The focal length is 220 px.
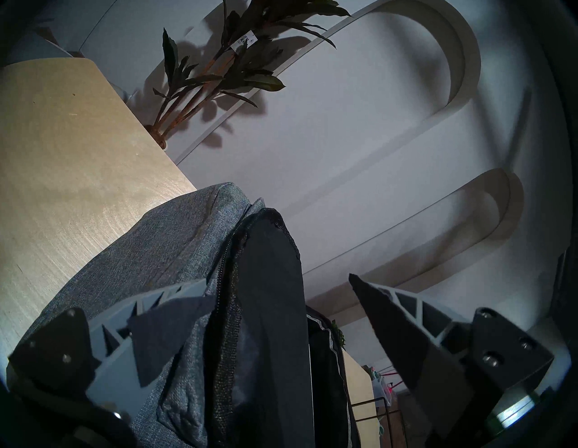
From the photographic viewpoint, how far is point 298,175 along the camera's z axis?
5.335 feet

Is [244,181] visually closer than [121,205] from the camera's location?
No

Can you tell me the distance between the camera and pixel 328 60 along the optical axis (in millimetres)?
1260

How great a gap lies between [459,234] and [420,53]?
1.491 meters

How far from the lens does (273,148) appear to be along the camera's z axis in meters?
1.548

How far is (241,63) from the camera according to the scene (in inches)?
41.60

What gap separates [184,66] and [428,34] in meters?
1.512

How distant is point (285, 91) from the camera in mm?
1366

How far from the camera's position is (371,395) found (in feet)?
2.048

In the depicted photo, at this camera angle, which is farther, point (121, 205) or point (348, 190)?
point (348, 190)

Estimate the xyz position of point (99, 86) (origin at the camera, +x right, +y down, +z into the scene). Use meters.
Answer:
(-0.356, -0.261, 0.338)

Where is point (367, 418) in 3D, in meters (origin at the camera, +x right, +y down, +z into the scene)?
(0.225, 0.538, 0.511)

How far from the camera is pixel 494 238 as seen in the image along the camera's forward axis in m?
1.684

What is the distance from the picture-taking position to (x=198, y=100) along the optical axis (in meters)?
1.212

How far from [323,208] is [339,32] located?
44.26 inches

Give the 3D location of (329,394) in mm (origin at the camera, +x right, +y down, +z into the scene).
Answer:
(67, 260, 302)

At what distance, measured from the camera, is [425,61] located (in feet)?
3.919

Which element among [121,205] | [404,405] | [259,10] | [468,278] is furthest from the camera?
[404,405]

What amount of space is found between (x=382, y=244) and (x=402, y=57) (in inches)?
55.67

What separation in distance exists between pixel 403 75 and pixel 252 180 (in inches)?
49.48

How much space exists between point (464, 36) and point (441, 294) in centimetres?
205.8

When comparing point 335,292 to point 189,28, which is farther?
point 335,292

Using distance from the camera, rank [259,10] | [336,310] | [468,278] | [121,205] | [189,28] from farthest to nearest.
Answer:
[336,310] → [468,278] → [189,28] → [259,10] → [121,205]
